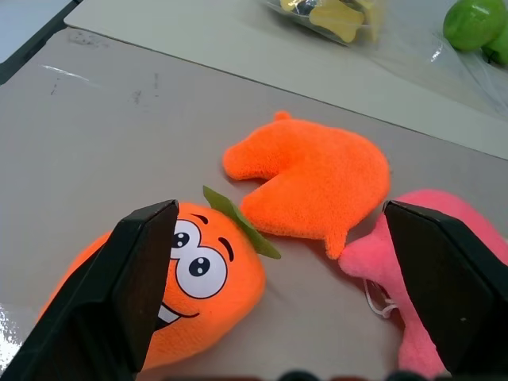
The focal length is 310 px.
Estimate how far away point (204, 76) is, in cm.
28.4
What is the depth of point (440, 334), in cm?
7.4
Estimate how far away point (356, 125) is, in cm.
30.4
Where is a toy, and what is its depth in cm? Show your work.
Location: (327, 175)
Opposite edges: (227, 150), (374, 207)
Size in the image = √((374 − 227)² + (207 − 150)²) = 158 px
True size ≈ 10.6 cm
Depth = focal length × true size ÷ size in the image = 310 × 10.6 ÷ 158 = 20.8 cm
